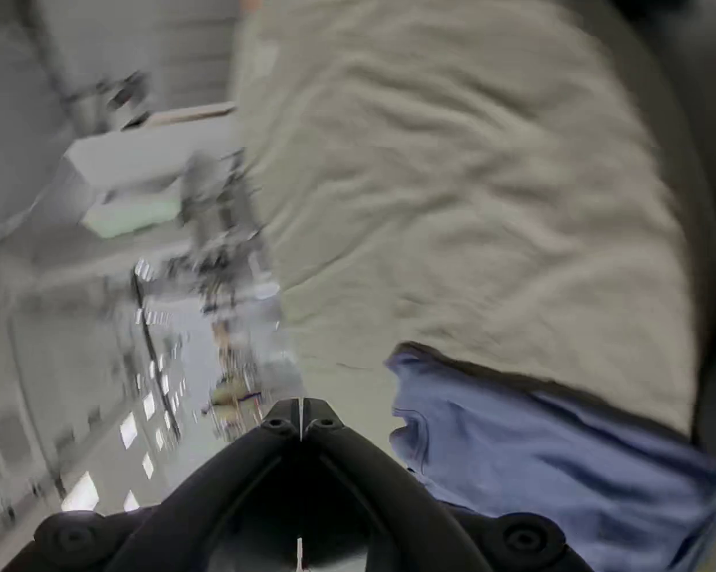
more distant of pixel column 360, row 340 / the shirt near column 543, row 472: pixel column 360, row 340
more distant of pixel column 473, row 217 / pixel column 374, row 91: pixel column 374, row 91
more distant of pixel column 179, row 275 / pixel column 445, row 162: pixel column 179, row 275
more distant of pixel column 190, row 355 / pixel column 539, row 41: pixel column 190, row 355
the shirt near column 543, row 472 / pixel column 473, row 217 distance: 10.9 inches
pixel column 179, row 275 to pixel column 360, row 340 straight line: 311.3 inches
